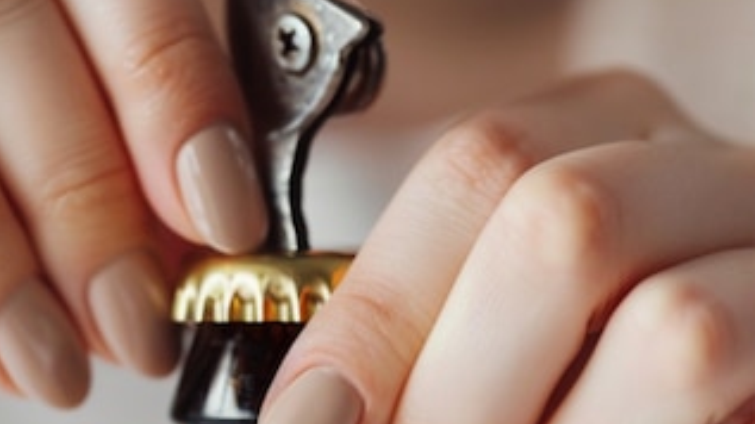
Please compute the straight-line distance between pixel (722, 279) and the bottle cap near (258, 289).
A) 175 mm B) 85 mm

B) 85 mm

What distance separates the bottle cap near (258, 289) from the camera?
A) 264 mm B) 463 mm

B) 463 mm

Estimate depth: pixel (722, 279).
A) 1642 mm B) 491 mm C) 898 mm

B) 491 mm

